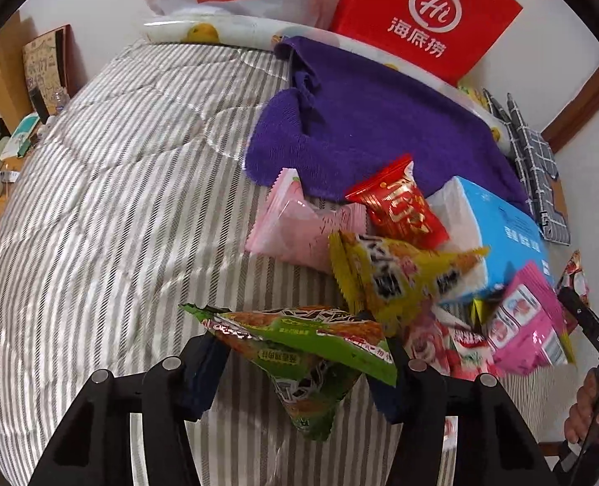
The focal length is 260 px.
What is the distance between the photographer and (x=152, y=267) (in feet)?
0.421

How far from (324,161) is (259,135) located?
0.151 ft

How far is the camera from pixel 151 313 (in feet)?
0.387

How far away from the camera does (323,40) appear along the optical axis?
0.242m

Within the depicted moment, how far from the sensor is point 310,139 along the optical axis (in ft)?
0.496

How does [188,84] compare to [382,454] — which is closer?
[382,454]

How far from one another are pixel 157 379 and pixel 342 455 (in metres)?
0.120

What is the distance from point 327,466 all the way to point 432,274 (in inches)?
4.94

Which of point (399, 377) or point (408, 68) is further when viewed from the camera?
point (408, 68)

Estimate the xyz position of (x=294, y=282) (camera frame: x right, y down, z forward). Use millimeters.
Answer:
(-3, 23, 150)

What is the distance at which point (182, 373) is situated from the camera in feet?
0.220

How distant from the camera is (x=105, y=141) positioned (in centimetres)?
15.1

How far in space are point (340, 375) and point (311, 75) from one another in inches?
10.33

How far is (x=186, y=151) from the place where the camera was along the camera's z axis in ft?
0.550

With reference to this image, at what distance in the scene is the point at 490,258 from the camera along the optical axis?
0.131 metres

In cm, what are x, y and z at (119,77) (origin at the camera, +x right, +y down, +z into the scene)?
(-19.9, -18.8, 18.5)

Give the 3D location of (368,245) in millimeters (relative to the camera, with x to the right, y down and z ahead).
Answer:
(36, 1, 127)

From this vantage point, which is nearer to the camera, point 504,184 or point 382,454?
point 382,454

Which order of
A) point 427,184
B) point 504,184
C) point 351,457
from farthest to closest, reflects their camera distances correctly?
point 504,184, point 427,184, point 351,457

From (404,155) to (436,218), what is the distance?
0.159ft

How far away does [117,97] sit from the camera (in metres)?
0.173

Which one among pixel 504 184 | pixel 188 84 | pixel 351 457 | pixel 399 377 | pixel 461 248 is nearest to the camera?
pixel 399 377

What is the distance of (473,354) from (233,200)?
0.619 ft
